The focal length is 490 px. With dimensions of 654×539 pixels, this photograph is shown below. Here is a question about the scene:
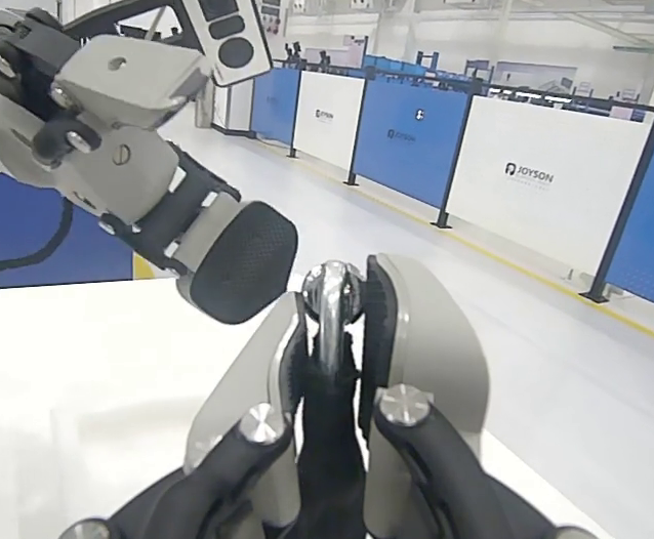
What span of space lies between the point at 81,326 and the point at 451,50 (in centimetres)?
609.5

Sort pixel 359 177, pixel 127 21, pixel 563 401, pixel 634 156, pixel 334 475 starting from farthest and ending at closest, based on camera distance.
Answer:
pixel 359 177, pixel 634 156, pixel 563 401, pixel 127 21, pixel 334 475

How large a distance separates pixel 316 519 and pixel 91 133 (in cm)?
15.8

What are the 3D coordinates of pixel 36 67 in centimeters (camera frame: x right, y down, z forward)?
(-11.1, -7.9, 18.3)

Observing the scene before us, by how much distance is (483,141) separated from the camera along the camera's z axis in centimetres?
378.1

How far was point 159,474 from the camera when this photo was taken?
432 millimetres

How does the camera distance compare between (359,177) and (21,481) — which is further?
(359,177)

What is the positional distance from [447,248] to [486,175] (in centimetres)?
69.8

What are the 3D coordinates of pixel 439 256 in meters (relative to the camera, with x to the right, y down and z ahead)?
(0.795, -0.095, 3.336)

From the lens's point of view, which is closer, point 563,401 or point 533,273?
point 563,401

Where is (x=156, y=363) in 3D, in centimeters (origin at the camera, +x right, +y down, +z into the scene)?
(-21.0, 11.7, 60.2)

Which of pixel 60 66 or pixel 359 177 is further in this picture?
pixel 359 177

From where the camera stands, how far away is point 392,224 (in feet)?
12.597

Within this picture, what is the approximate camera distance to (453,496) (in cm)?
7.1

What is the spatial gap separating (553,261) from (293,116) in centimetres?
325.8

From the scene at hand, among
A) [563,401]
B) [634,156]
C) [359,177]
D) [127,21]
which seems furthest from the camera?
[359,177]

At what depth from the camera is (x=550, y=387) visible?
2003 mm

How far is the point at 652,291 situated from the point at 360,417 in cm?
331.6

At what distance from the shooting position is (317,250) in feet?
10.058

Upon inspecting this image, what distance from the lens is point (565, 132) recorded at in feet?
10.660

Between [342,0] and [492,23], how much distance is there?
1.880 metres

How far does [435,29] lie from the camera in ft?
19.413

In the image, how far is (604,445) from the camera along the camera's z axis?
1.695 m
